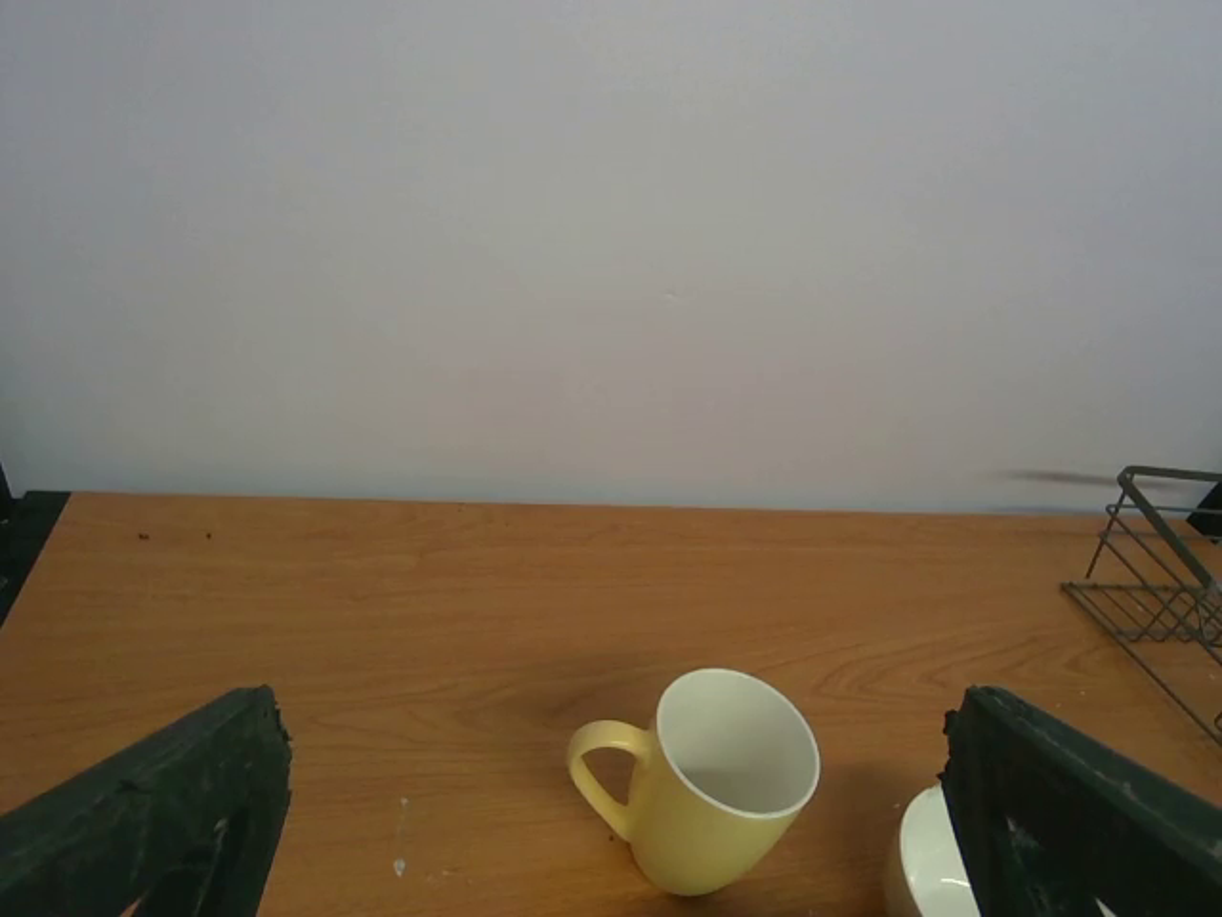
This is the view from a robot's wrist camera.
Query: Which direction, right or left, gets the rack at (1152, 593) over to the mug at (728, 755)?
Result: left
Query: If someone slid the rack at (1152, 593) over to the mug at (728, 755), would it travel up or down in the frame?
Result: down
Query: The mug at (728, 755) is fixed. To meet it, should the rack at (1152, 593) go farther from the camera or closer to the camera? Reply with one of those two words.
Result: closer
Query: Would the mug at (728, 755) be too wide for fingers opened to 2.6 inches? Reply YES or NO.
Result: YES
